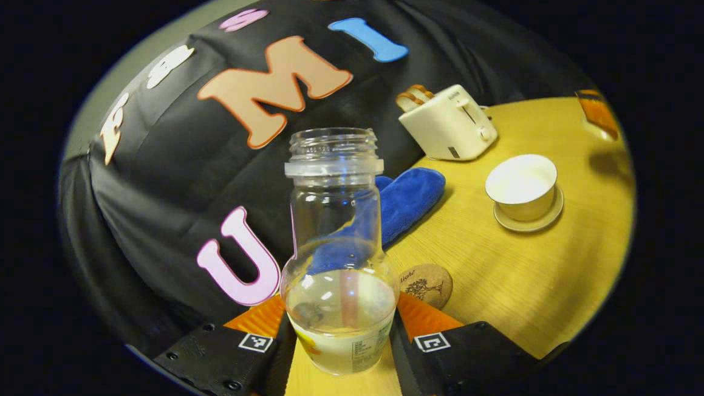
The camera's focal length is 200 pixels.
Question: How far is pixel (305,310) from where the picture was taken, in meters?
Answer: The range from the camera to pixel (305,310) is 0.076 meters.

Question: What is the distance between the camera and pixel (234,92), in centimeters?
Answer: Looking through the camera, pixel (234,92) is about 39.6 centimeters away.

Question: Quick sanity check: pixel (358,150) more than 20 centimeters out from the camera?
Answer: No.

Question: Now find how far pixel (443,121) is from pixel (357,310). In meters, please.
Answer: As the crow flies, pixel (357,310) to pixel (443,121) is 0.379 meters.

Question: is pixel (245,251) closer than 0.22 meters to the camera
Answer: No.

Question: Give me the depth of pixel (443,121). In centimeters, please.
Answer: Pixel (443,121) sits 32.1 centimeters from the camera.

